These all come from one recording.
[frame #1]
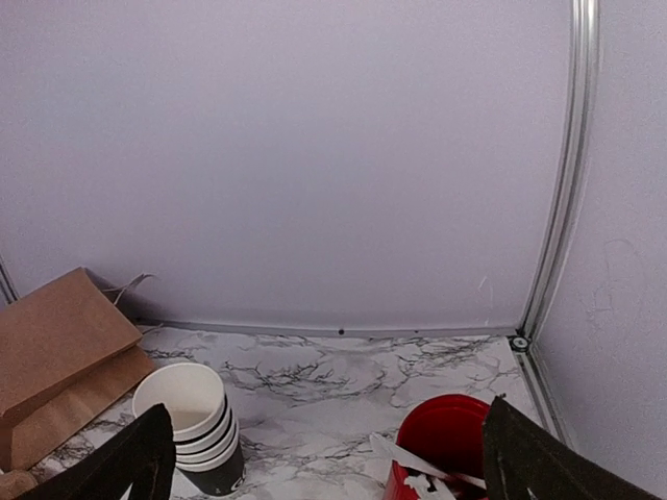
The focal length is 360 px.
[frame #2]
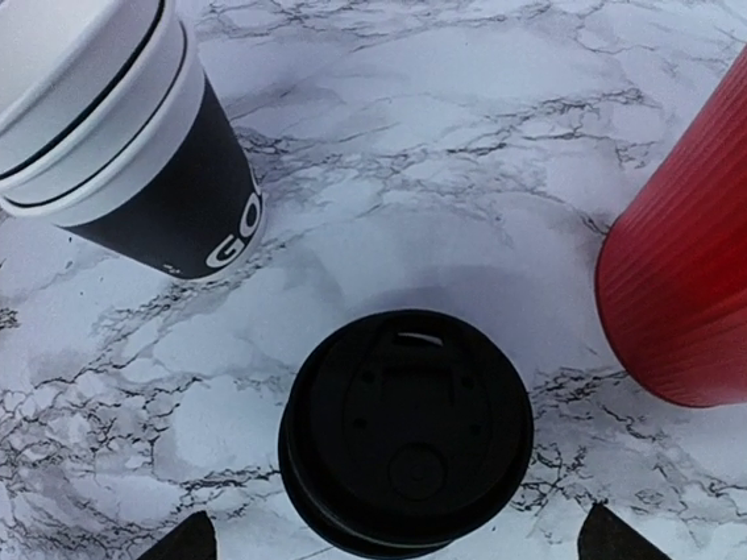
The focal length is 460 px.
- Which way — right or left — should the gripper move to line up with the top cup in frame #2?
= left
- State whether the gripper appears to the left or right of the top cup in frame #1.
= right
